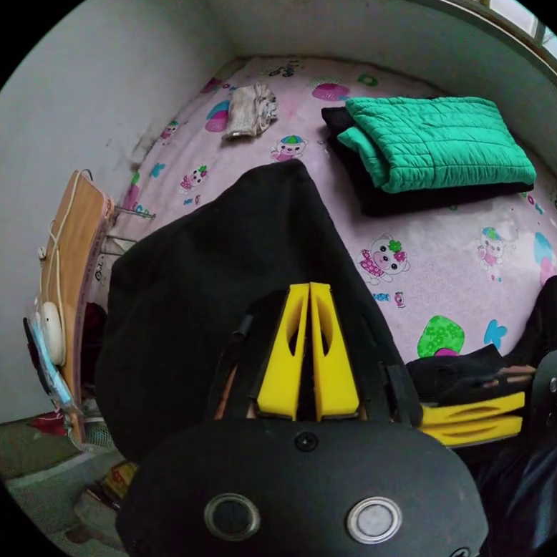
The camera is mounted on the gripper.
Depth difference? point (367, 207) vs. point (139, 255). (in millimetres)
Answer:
251
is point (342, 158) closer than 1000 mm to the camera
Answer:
Yes
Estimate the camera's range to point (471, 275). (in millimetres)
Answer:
501
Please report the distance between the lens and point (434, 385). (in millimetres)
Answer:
366
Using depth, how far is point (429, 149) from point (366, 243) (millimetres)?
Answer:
358
